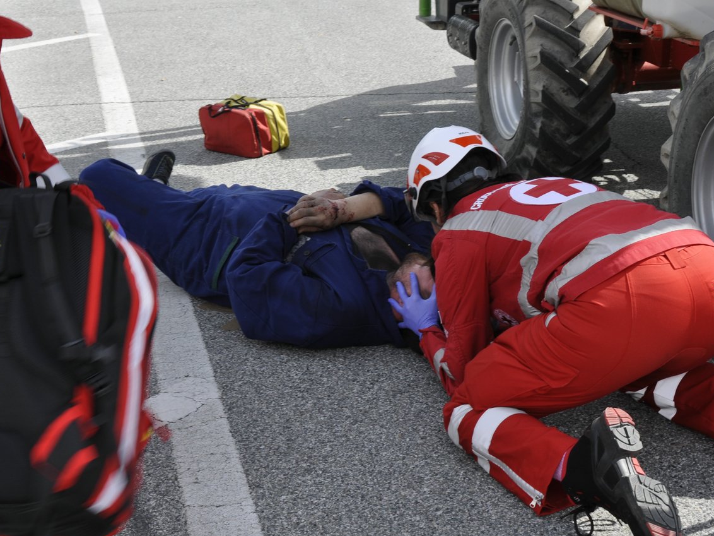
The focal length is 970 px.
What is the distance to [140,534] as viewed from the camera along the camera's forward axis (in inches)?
116

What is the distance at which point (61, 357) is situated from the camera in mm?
2422

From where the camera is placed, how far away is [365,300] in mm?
4188

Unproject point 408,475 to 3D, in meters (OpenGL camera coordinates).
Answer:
(0.18, -0.71, -3.34)

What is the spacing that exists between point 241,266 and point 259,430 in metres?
0.89

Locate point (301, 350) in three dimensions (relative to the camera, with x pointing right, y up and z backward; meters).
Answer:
(-0.24, -0.36, -4.27)

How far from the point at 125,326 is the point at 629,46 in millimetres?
3669

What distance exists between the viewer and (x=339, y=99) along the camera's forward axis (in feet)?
28.1

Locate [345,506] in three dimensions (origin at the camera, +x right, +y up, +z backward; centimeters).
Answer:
(-4, -78, -319)

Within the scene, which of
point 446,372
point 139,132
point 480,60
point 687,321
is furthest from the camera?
point 139,132

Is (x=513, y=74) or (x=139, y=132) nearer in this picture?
(x=513, y=74)

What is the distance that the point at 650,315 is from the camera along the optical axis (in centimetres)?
298

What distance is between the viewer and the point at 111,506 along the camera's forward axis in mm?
2441

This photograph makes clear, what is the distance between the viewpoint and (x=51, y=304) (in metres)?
2.50

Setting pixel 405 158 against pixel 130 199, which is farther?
pixel 405 158

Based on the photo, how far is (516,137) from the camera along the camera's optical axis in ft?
18.6

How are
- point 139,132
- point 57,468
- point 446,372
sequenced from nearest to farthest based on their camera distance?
1. point 57,468
2. point 446,372
3. point 139,132

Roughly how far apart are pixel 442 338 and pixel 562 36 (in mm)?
2215

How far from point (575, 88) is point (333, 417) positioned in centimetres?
254

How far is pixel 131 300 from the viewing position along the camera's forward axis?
8.57 ft

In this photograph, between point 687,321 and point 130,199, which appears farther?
point 130,199

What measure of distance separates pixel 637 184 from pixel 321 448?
333cm

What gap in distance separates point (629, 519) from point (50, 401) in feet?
5.34
